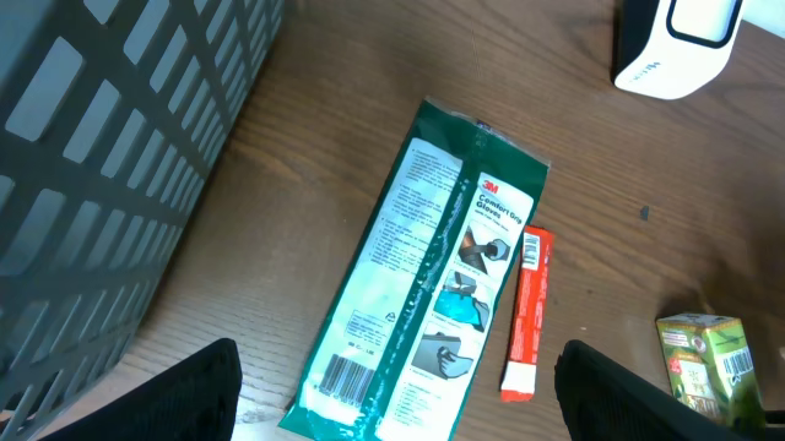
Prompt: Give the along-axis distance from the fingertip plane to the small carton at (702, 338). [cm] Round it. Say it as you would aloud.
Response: twenty centimetres

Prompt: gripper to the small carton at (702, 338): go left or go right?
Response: right

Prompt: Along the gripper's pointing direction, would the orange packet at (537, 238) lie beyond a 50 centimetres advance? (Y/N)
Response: N

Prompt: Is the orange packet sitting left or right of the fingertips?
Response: right

